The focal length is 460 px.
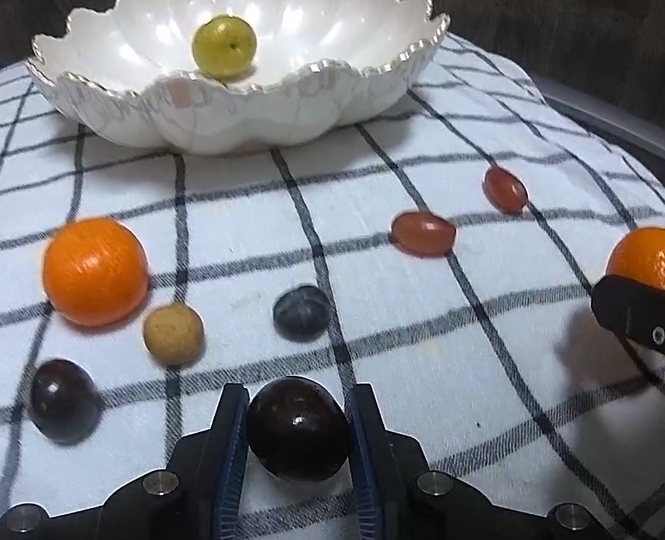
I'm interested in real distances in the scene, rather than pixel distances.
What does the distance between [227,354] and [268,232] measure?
70 mm

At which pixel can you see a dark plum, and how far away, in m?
[296, 428], 0.103 m

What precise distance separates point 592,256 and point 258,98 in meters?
0.18

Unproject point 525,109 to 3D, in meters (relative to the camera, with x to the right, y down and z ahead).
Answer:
(0.145, -0.119, 0.308)

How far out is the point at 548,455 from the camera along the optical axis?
0.457 feet

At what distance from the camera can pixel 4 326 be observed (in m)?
0.17

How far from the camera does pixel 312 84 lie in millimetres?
192

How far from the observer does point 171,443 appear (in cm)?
13.9

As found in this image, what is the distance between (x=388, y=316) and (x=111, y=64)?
11.79 inches

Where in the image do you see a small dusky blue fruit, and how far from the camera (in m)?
(302, 311), 0.168 m

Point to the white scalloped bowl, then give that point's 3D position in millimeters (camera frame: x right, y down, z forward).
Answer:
[123,101], at (-97, -80, 190)

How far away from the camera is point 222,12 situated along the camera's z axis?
0.36 meters

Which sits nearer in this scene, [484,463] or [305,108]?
[484,463]

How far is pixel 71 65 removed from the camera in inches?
10.76

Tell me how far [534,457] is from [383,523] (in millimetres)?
96

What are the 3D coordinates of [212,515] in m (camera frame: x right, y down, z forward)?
(-0.019, 0.041, 0.067)

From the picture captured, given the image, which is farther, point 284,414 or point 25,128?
point 25,128

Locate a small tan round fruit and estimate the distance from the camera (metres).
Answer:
(173, 335), 0.151 metres

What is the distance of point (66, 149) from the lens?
10.35 inches

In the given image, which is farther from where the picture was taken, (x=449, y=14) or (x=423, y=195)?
(x=449, y=14)

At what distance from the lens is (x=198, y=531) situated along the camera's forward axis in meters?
0.06
